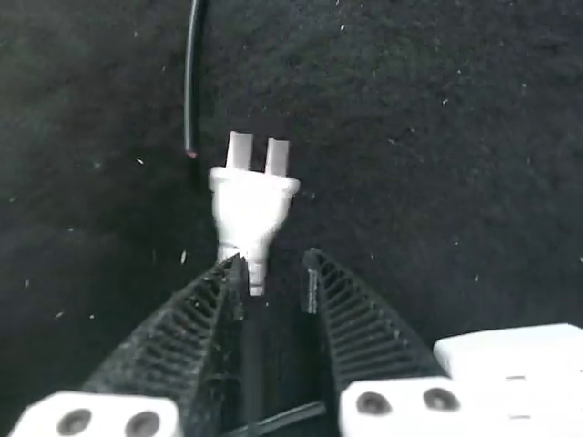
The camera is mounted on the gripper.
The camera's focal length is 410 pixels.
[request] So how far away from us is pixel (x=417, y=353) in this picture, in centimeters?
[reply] It's 8.9 cm away.
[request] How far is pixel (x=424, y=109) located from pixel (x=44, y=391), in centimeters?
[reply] approx 16.2 cm
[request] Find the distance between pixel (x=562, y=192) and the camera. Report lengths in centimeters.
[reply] 14.5 cm.
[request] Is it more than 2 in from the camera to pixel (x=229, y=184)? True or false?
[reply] true
